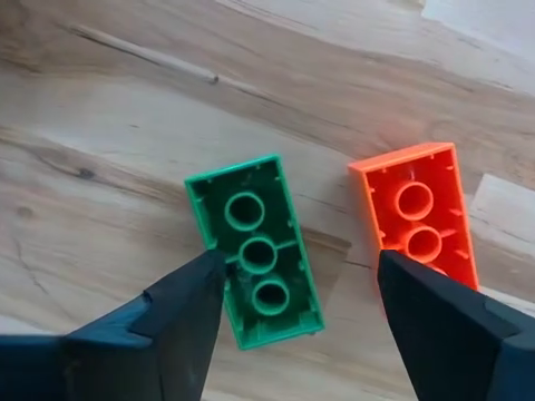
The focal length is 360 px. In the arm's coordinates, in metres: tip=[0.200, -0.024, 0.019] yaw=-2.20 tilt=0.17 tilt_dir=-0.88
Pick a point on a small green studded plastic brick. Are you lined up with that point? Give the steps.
Small green studded plastic brick: pixel (253, 247)
Where the gripper would land: (301, 250)
Gap right in the image ≈ -0.017 m
Gap up in the image ≈ -0.001 m
Image right, in the arm's axes = (cos(yaw), sin(yaw)) = (cos(-2.20), sin(-2.20)) = (-0.589, -0.808)
Image up, in the arm's axes = (-sin(yaw), cos(yaw)) = (0.808, -0.589)
Move = gap right × image right + gap up × image up = -0.017 × (-0.589, -0.808) + (-0.001) × (0.808, -0.589) = (0.009, 0.014) m
New position = tip + move = (0.200, -0.024) + (0.009, 0.014) = (0.209, -0.010) m
Length of the move = √(0.009² + 0.014²) = 0.017 m
Lined up (within 0.02 m)? 0.017 < 0.02, so yes
